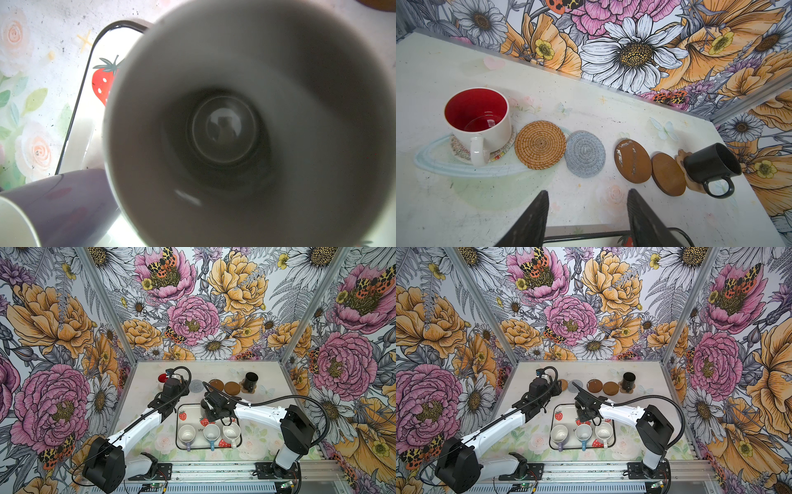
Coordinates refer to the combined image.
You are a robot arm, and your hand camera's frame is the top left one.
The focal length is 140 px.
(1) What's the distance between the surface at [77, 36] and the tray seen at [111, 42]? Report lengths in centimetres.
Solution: Estimated: 7.3 cm.
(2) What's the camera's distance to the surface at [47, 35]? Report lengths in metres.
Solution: Estimated at 0.200 m.
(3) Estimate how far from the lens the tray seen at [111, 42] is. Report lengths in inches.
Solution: Approximately 6.4 in.
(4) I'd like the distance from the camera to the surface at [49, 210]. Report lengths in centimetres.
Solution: It's 11.2 cm away.
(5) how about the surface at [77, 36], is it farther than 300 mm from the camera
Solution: No.
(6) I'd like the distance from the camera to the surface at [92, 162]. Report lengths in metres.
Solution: Maybe 0.191 m.
